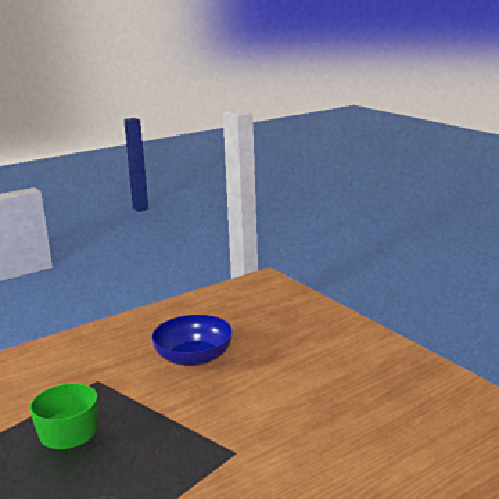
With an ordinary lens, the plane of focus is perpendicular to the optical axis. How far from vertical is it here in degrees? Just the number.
22
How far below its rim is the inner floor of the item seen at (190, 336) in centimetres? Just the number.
3.0
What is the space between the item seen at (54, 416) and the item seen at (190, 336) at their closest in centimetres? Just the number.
11.5
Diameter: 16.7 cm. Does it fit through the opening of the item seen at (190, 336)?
No
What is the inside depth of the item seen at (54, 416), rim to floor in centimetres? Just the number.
3.4
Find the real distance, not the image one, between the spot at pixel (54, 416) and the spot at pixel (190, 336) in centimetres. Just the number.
22.2
